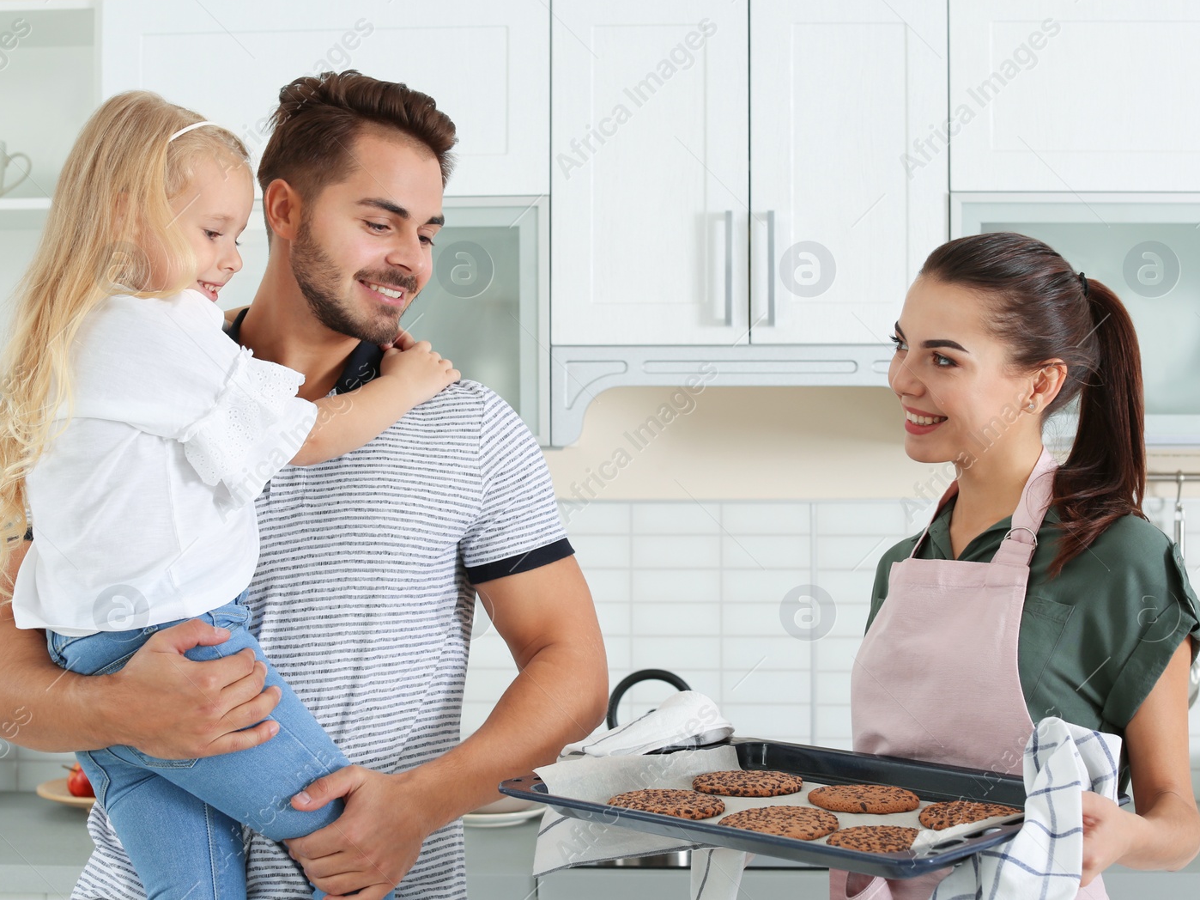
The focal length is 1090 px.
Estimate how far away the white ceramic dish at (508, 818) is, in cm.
201.6
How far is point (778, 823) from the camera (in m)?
0.909
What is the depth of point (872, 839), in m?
0.841
